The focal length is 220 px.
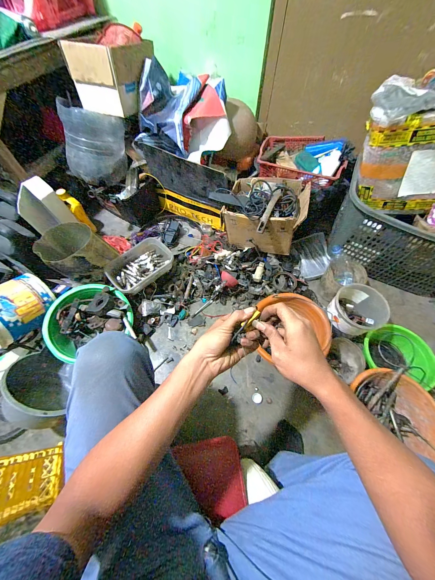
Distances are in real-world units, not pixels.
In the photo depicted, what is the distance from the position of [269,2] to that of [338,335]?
3.825 feet

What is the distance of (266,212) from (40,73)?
0.986 meters

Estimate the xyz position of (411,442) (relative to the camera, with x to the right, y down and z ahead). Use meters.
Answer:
(0.570, 0.449, 0.645)

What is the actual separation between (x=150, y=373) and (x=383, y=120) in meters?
0.886

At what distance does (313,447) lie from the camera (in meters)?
0.694

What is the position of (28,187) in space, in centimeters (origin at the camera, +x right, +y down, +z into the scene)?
(-66.2, -35.8, 76.7)

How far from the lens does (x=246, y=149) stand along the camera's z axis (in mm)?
942

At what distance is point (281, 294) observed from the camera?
762mm

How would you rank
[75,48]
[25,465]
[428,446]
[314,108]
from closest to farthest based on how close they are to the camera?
[25,465] < [428,446] < [75,48] < [314,108]

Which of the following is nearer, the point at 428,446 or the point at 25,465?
the point at 25,465

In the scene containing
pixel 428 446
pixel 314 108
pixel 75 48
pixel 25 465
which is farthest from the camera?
pixel 314 108

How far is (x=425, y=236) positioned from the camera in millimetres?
730

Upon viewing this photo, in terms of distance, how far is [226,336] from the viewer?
354mm

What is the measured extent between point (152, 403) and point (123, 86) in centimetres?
104.7

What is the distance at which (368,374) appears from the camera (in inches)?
25.48

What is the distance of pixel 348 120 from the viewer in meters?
0.887

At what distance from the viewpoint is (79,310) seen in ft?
2.508

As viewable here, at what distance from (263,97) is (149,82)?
0.463m

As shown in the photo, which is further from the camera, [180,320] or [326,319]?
[180,320]

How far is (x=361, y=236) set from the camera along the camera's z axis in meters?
0.828

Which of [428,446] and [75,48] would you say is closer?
[428,446]

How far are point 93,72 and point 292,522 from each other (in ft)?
4.341

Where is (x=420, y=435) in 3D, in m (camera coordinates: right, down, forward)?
(0.580, 0.415, 0.626)
